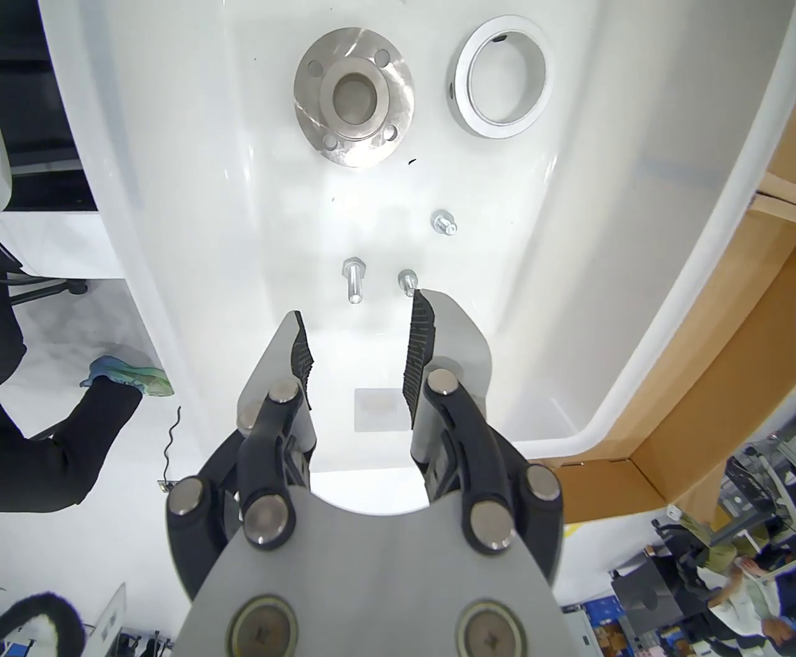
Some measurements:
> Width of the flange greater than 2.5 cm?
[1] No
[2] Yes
[2] Yes
